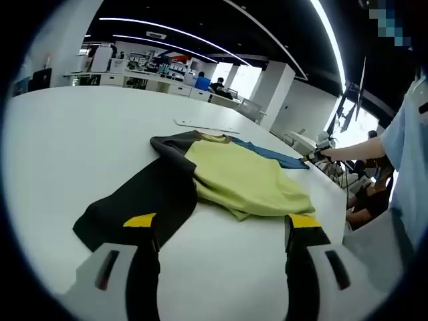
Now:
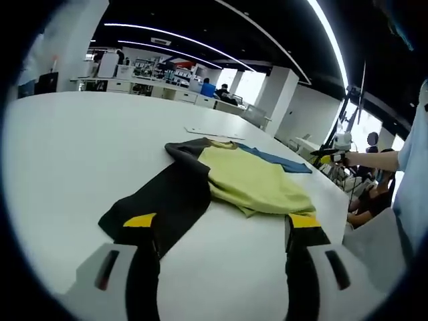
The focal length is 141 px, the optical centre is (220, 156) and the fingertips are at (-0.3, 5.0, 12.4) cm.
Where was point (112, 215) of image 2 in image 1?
[88, 219]
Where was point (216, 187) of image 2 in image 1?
[204, 186]
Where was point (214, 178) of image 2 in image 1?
[202, 176]
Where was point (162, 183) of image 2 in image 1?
[140, 184]
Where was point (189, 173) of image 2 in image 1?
[173, 171]
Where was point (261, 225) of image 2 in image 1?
[255, 229]
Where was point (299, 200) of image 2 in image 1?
[297, 199]
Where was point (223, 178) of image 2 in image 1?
[213, 176]
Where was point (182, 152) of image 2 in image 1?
[168, 147]
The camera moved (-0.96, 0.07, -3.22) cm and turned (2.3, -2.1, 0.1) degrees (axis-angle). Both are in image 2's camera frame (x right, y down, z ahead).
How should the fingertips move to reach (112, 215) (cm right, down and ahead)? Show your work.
In image 1: (88, 219)
Lens distortion: too large to triangulate
Estimated depth: about 12.7 cm
Right of the camera: about -13.7 cm
Down from the camera: about 7.5 cm
From the fingertips = (right, down, depth) - fingertips = (-13.7, 7.5, 12.7) - (-0.3, 5.0, 12.4) = (-13.4, 2.5, 0.3) cm
Is that point where the fingertips would close? no
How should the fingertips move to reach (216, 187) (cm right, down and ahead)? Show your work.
In image 1: (204, 186)
Lens distortion: small
Without the rotation = (204, 186) rotated by (-2.3, 2.1, -0.1) degrees = (209, 192)
Shift in x = 209 - 216 = -7 px, too small to triangulate
Estimated depth: about 25.4 cm
Right of the camera = (x - centre x) * depth / focal length = (216 - 220) * 25.4 / 141 = -0.7 cm
Down from the camera = (y - centre y) * depth / focal length = (187 - 156) * 25.4 / 141 = 5.6 cm
From the fingertips = (right, down, depth) - fingertips = (-0.7, 5.6, 25.4) - (-0.3, 5.0, 12.4) = (-0.4, 0.6, 13.0) cm
Is that point where the fingertips would close? no
